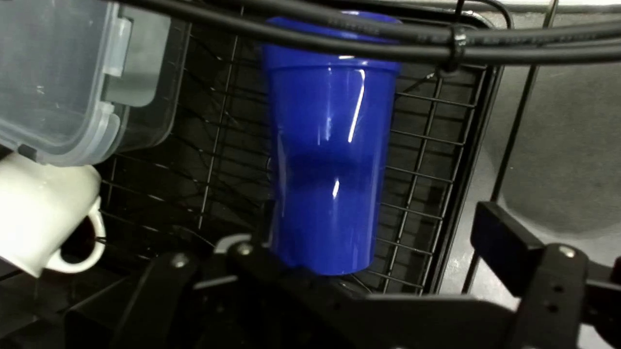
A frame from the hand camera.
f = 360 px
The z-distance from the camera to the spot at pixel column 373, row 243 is 23.8 cm.
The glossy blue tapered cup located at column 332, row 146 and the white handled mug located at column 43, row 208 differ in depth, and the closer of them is the glossy blue tapered cup.
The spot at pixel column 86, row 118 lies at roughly 19.7 cm from the camera.
